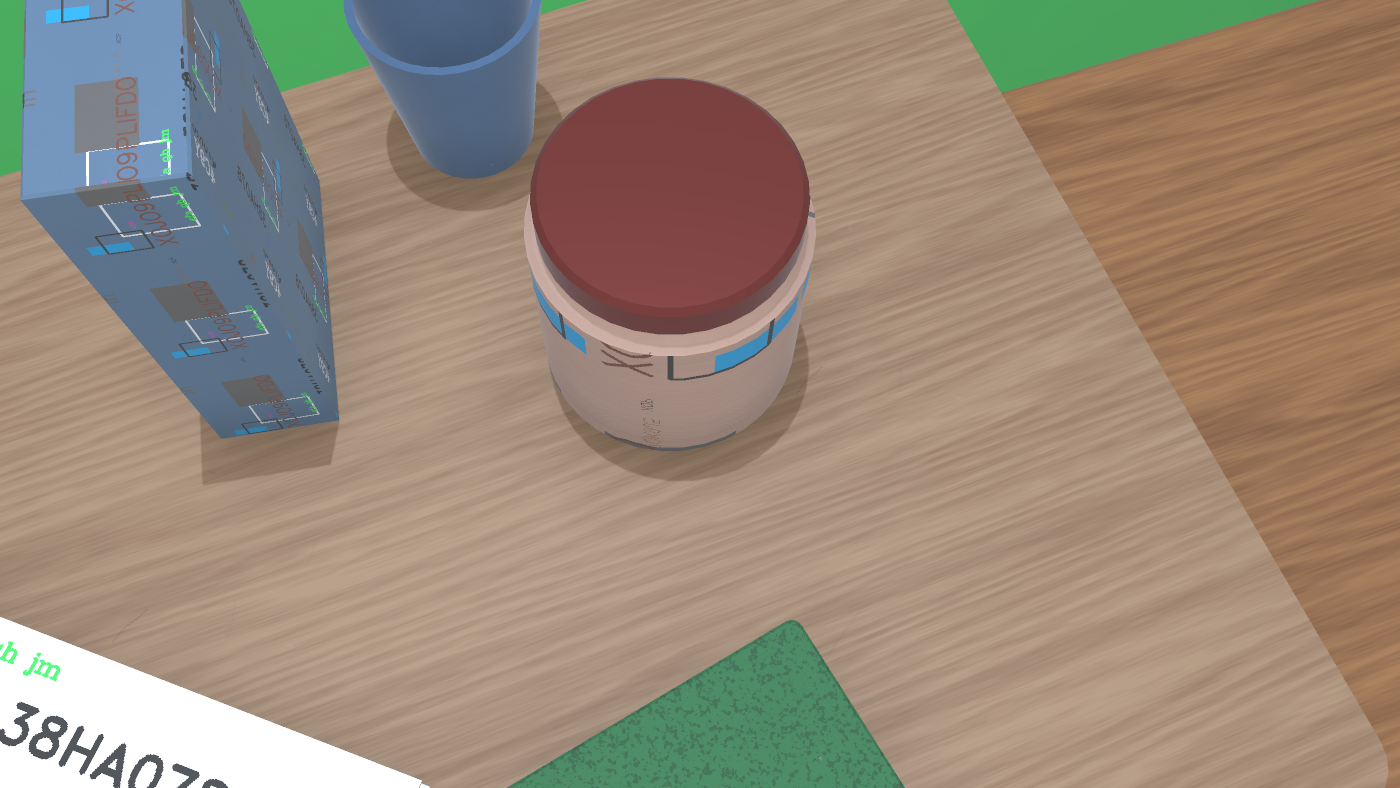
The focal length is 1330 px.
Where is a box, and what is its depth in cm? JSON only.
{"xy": [184, 199], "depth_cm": 32.8}
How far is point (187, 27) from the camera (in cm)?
33.8
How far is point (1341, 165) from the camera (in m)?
0.515
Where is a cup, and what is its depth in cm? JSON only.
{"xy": [463, 100], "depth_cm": 44.6}
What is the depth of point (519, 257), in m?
0.490
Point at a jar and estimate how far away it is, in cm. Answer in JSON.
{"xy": [669, 260], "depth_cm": 37.4}
